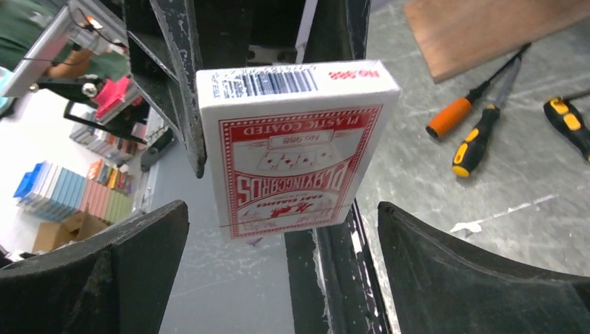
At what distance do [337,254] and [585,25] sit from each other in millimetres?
442

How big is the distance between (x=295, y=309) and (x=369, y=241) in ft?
0.453

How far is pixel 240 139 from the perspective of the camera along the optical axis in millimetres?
105

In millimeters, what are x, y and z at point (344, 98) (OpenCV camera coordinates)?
(16, -22, 102)

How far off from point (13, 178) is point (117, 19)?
2.278 m

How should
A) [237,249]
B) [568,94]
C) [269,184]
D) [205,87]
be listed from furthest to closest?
[237,249] > [568,94] > [269,184] > [205,87]

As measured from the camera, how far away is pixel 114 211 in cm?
239.1

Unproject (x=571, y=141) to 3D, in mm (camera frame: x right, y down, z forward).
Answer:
(303, -28, 349)

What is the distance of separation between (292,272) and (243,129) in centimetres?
40.4

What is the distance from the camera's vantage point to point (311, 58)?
17.6cm

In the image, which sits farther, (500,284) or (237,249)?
(237,249)

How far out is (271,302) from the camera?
0.467 m

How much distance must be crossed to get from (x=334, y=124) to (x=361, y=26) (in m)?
0.068

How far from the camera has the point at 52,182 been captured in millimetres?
2116

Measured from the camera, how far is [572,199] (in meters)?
0.332

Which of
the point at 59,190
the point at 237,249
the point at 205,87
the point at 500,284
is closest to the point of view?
the point at 500,284

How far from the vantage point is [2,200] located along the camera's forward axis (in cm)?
203.3

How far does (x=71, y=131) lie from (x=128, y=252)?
2896 millimetres

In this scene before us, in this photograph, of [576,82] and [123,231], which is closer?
[123,231]

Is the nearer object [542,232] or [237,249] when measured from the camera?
[542,232]

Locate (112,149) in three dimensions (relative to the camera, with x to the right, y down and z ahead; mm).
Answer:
(-1468, -143, 2567)

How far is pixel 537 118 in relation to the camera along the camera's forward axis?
0.391 metres

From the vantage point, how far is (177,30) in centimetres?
11.6
